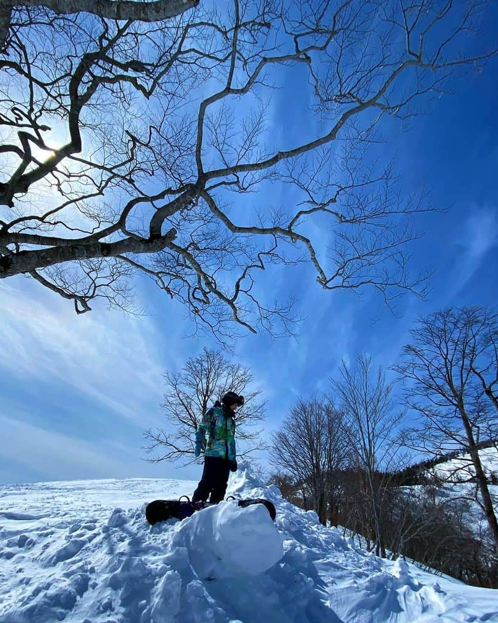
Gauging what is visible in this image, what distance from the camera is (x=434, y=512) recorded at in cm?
1454

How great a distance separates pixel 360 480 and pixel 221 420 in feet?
48.4

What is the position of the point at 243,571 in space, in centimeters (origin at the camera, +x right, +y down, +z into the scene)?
(-6, 230, 319)

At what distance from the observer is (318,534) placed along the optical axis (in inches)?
204

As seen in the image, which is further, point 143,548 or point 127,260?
point 127,260

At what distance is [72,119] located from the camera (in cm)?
531

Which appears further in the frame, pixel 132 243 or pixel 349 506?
pixel 349 506

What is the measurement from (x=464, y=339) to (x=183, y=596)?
1345 centimetres

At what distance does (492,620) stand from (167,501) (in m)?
3.28

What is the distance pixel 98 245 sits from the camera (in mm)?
4874

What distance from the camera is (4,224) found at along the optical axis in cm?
491

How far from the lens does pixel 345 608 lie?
10.3 ft

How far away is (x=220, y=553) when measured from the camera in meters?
3.25

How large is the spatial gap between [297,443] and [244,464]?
1292 centimetres

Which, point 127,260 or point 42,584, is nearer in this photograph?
point 42,584

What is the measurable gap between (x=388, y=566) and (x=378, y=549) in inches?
469

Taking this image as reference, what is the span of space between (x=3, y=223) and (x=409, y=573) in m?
6.53

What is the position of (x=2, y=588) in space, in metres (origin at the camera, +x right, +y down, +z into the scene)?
(-2.21, 2.48, 3.03)

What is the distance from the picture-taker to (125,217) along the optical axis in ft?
18.6

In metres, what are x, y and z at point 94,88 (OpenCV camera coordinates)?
(-2.27, -3.20, 5.57)

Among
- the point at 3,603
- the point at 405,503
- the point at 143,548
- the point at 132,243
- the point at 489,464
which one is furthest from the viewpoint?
the point at 405,503

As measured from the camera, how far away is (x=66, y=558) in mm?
3512

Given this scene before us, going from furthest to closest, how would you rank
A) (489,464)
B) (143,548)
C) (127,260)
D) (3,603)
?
1. (489,464)
2. (127,260)
3. (143,548)
4. (3,603)
